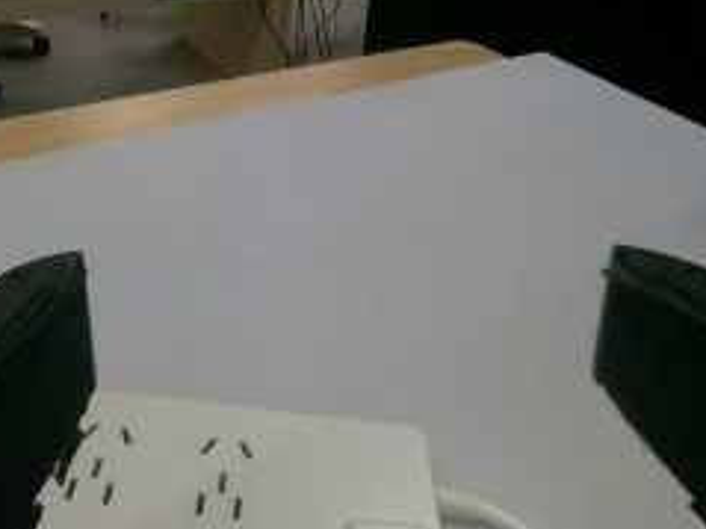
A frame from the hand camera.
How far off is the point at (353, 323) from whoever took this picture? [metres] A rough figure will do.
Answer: The depth is 0.33 m.
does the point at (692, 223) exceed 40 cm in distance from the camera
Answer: yes
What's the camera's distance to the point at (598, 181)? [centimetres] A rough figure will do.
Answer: Approximately 50 cm.
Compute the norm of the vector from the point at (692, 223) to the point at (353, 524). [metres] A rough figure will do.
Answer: About 0.36 m.
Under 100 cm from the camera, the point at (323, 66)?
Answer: yes
